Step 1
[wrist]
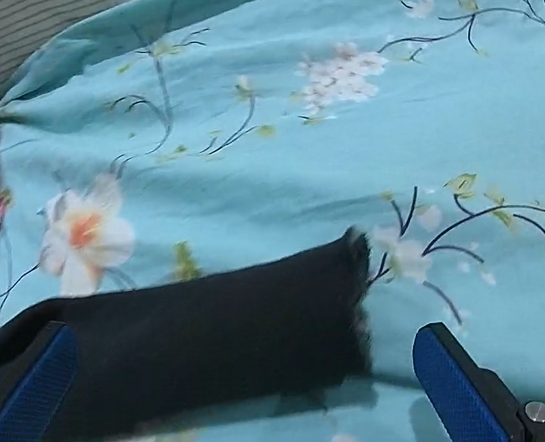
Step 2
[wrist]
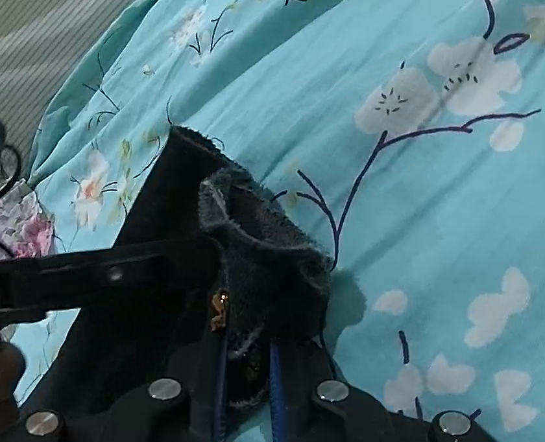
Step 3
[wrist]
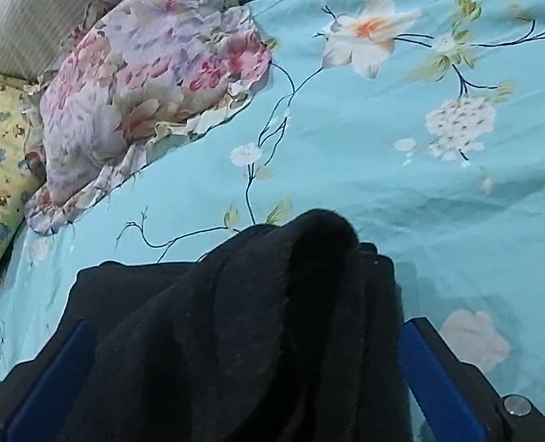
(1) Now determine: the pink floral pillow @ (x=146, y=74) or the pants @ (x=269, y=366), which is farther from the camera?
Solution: the pink floral pillow
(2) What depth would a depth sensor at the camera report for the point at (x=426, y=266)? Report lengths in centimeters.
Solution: 18.0 cm
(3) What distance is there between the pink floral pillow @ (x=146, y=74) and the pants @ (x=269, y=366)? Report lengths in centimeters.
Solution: 43.0 cm
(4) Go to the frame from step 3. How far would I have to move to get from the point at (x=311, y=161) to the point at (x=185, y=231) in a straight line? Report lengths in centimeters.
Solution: 12.7 cm
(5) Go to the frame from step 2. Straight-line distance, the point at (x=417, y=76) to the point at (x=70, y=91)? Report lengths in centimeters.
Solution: 55.3 cm
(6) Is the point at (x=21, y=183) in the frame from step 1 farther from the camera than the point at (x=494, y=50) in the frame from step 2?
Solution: yes
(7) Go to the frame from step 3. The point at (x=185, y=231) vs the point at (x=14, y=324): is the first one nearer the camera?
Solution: yes
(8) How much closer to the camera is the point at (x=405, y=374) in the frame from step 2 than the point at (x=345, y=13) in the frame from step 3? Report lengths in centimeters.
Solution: 25.8 cm
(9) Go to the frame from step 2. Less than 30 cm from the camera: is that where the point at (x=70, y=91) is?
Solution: no
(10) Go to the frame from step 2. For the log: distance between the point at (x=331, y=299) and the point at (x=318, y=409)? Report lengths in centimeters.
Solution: 4.3 cm
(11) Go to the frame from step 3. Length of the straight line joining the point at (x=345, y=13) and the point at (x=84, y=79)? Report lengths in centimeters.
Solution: 37.7 cm
